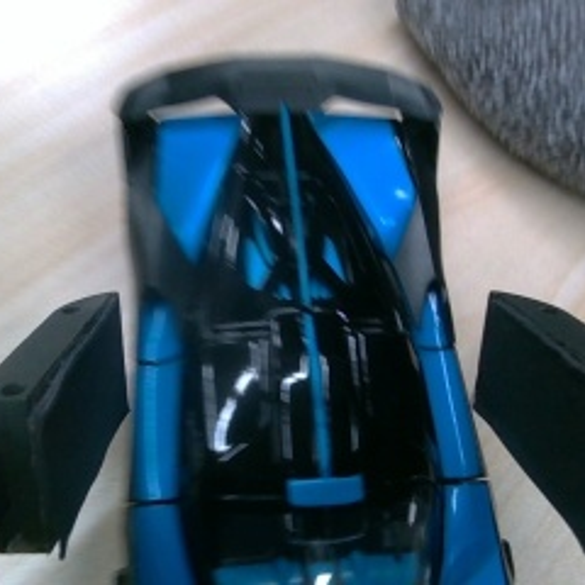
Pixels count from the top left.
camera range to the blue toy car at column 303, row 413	3.6 inches.
